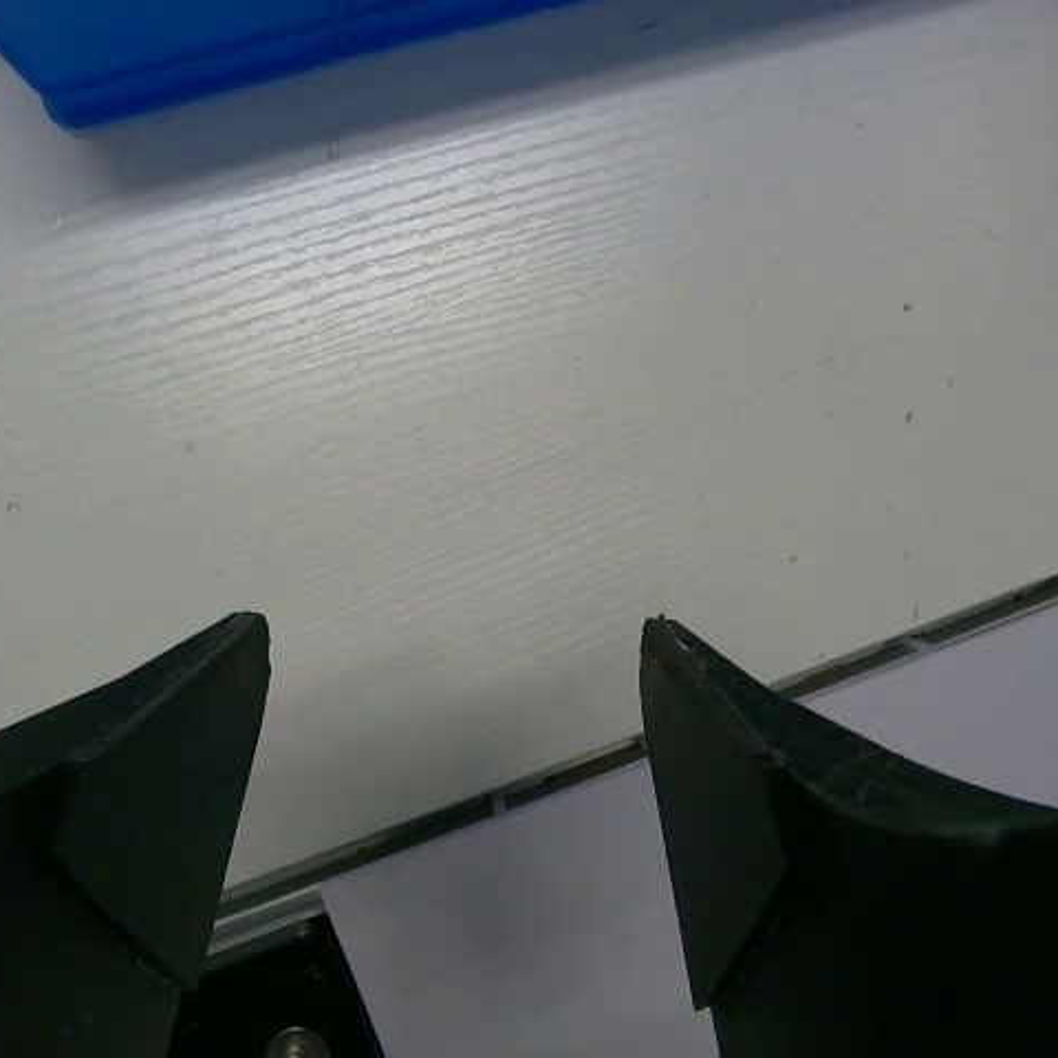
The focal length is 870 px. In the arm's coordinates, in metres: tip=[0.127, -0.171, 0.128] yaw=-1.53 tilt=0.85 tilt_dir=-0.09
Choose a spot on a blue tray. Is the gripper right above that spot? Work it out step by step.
Blue tray: at (104, 60)
Going straight down, the gripper lands at: (413, 575)
Gap right in the picture ≈ -0.080 m
Gap up in the picture ≈ 0.135 m
Picture right, in the arm's axes = (cos(yaw), sin(yaw)) = (cos(-1.53), sin(-1.53)) = (0.041, -0.999)
Picture up, in the arm's axes = (-sin(yaw), cos(yaw)) = (0.999, 0.041)
Move = gap right × picture right + gap up × picture up = -0.080 × (0.041, -0.999) + 0.135 × (0.999, 0.041) = (0.132, 0.085) m
Target = tip + move = (0.127, -0.171) + (0.132, 0.085) = (0.259, -0.086) m
Length of the move = √(0.132² + 0.085²) = 0.157 m
Lined up (within 0.02 m)? 0.157 ≥ 0.02, so no
